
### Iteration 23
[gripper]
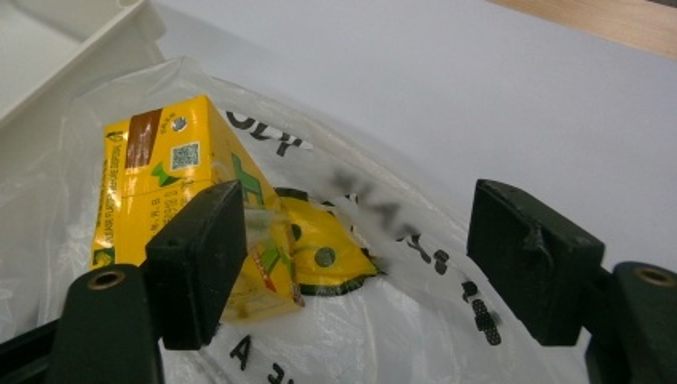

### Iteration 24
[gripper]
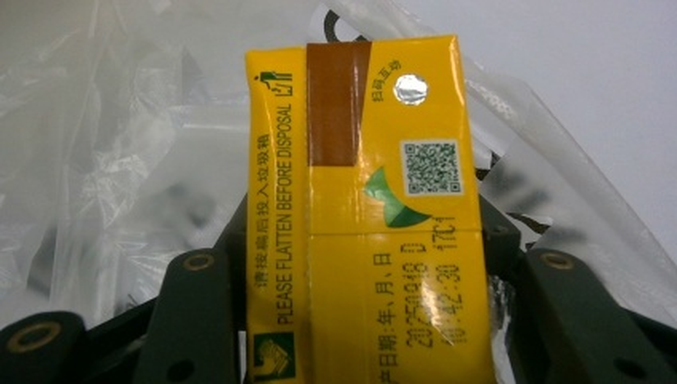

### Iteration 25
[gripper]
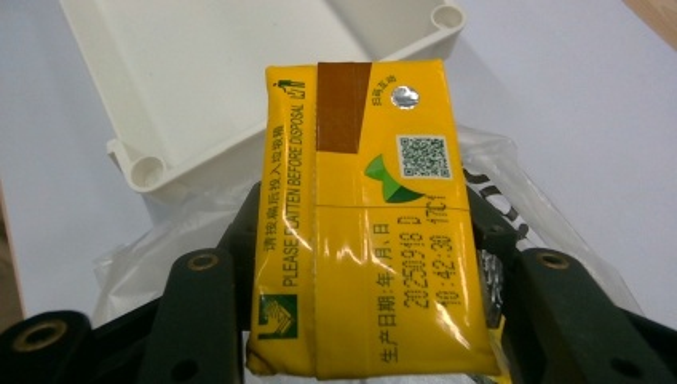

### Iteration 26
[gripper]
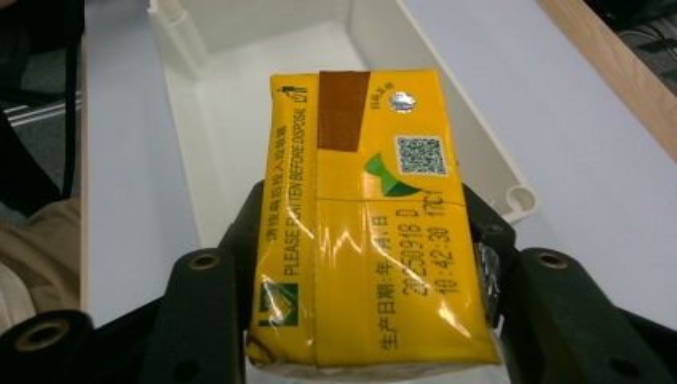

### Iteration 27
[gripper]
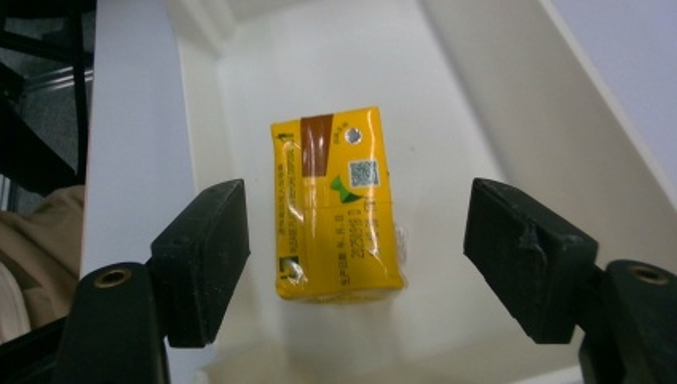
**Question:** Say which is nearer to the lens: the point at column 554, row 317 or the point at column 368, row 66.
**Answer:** the point at column 554, row 317

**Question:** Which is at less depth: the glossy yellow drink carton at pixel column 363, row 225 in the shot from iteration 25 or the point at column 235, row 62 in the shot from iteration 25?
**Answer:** the glossy yellow drink carton at pixel column 363, row 225 in the shot from iteration 25

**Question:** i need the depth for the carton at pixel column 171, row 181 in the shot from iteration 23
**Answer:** 4.3 inches

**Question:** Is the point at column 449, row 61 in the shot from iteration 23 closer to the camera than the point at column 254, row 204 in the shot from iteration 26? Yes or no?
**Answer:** no

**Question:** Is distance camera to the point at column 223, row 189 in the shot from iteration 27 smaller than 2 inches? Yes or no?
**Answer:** no

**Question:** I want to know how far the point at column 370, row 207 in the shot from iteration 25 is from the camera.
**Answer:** 2.9 inches

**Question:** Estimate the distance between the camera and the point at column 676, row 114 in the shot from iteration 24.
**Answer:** 6.9 inches

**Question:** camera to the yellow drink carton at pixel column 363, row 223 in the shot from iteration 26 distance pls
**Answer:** 2.9 inches

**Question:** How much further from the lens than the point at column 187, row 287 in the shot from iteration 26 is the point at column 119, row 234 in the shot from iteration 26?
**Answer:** 8.9 inches

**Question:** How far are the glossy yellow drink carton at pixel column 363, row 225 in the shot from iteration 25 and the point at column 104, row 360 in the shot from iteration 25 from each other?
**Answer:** 2.1 inches

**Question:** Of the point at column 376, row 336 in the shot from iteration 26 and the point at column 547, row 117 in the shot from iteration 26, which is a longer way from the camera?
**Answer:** the point at column 547, row 117 in the shot from iteration 26

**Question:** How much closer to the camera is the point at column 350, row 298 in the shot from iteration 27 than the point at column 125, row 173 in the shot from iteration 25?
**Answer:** 1.7 inches

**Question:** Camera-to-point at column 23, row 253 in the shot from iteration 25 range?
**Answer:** 9.3 inches

